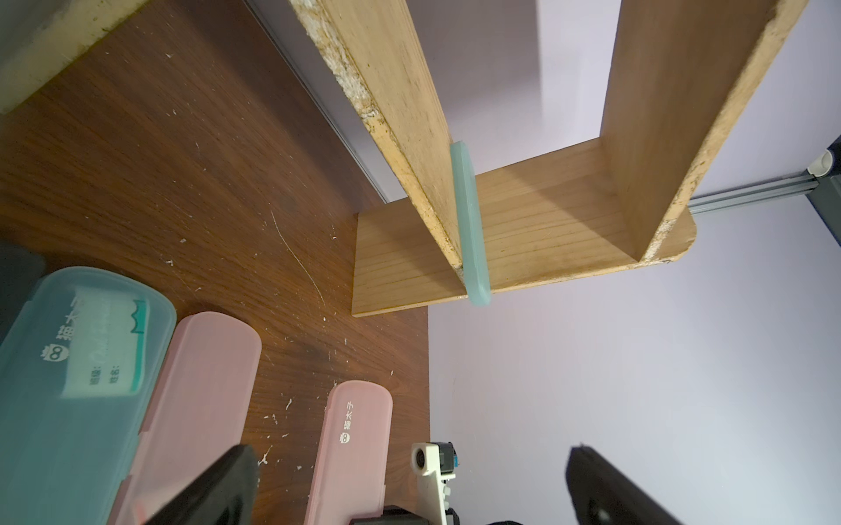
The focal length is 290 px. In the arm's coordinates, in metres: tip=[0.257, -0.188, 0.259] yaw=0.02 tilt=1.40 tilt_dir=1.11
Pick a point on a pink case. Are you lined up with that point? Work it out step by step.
Pink case: pixel (348, 480)
Where the gripper would land if lowered straight down: (15, 475)
Error right in the image ~ 0.206 m
Error up in the image ~ 0.005 m
Image right, in the arm's axes = (cos(yaw), sin(yaw)) = (cos(0.02), sin(0.02)) = (1.000, 0.020)
Image up, in the arm's axes = (-sin(yaw), cos(yaw)) = (-0.020, 1.000)
Move = error right * image right + error up * image up = 0.206 * (1.000, 0.020) + 0.005 * (-0.020, 1.000) = (0.206, 0.009) m
New position = tip + move = (0.257, -0.188) + (0.206, 0.009) = (0.463, -0.179) m
Distance to move = sqrt(0.206**2 + 0.009**2) = 0.206 m
Lined up (within 0.02 m)? 0.206 >= 0.02, so no
